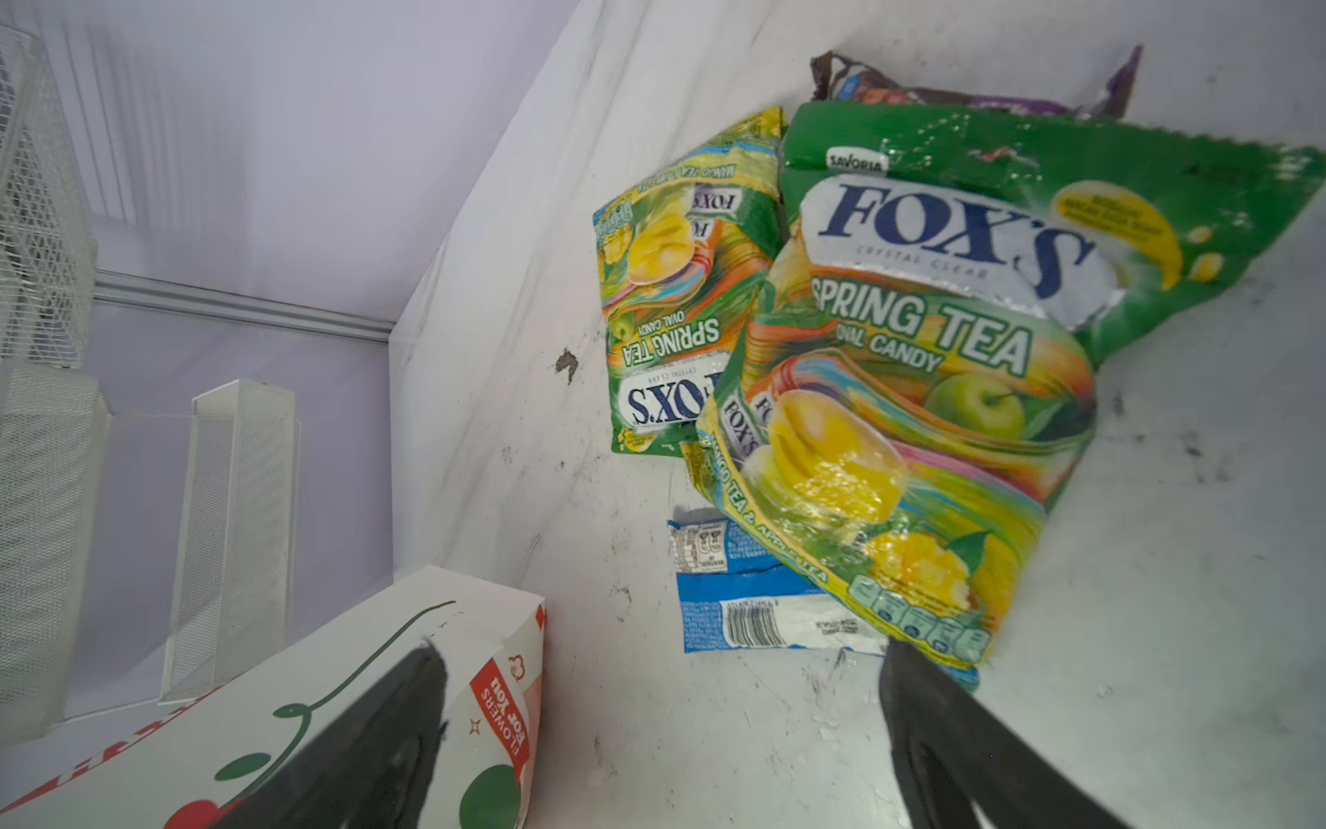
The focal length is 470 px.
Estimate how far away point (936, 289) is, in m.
0.13
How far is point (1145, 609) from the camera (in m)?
0.13
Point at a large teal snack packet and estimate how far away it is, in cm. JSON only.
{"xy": [996, 243], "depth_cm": 12.7}
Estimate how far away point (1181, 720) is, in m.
0.12
